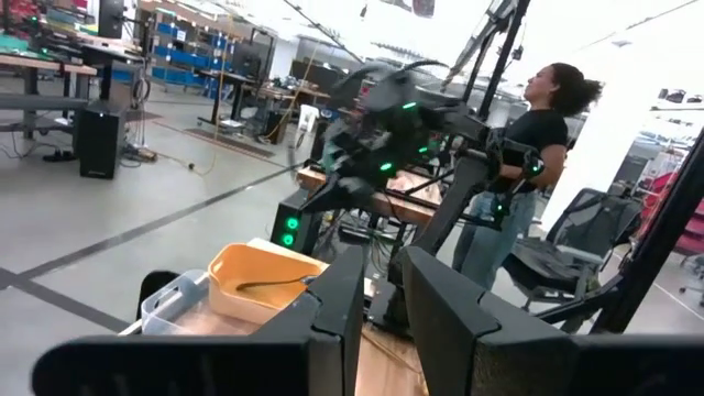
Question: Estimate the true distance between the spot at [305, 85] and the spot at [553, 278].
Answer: 4.58 m

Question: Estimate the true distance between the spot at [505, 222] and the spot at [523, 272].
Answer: 0.76 m

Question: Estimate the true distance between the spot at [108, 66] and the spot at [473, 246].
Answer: 3.95 m

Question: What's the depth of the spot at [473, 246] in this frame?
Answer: 1.73 m

